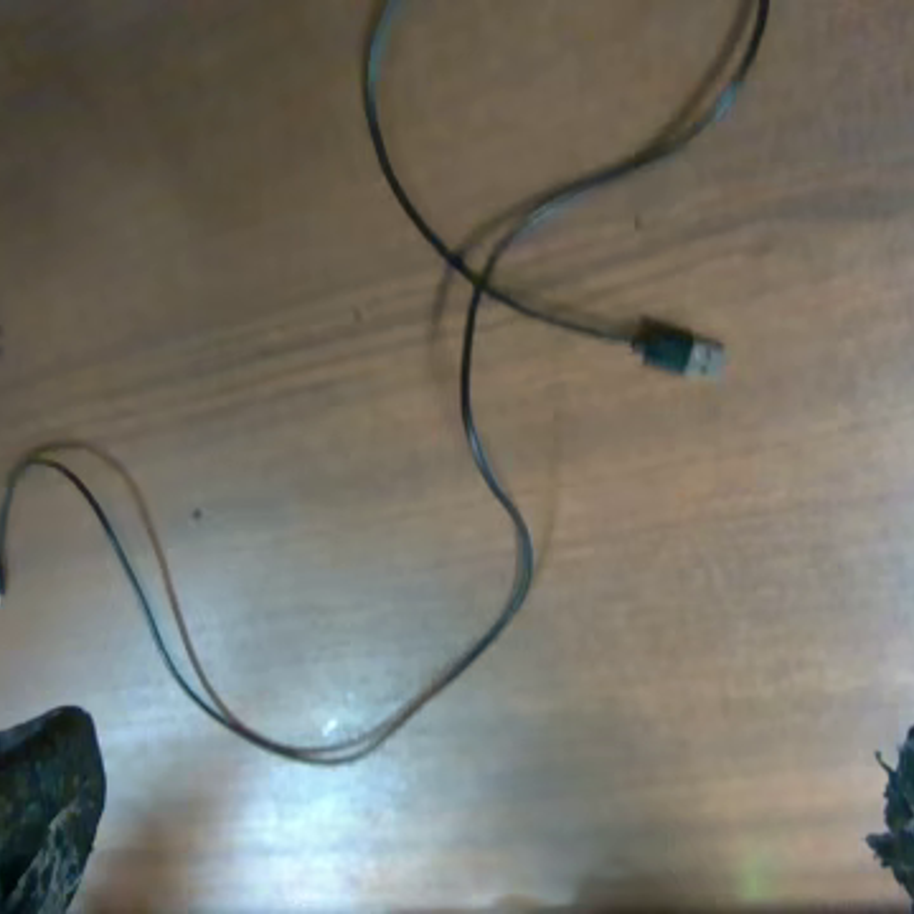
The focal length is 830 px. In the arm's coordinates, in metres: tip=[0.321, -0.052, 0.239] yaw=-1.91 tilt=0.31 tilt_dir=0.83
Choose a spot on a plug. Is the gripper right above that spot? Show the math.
Plug: at (684, 354)
Going straight down, the gripper lands at: (687, 362)
Offset right in the picture ≈ -0.001 m
Offset up in the picture ≈ 0.004 m
Picture right, in the arm's axes = (cos(yaw), sin(yaw)) = (cos(-1.91), sin(-1.91)) = (-0.333, -0.943)
Picture up, in the arm's axes = (-sin(yaw), cos(yaw)) = (0.943, -0.333)
Move = offset right · picture right + offset up · picture up = -0.001 · (-0.333, -0.943) + 0.004 · (0.943, -0.333) = (0.004, 0.000) m
Goal = tip + move = (0.321, -0.052) + (0.004, 0.000) = (0.325, -0.052) m
Length of the move = √(0.004² + 0.000²) = 0.004 m
Lined up (within 0.02 m)? 0.004 < 0.02, so yes
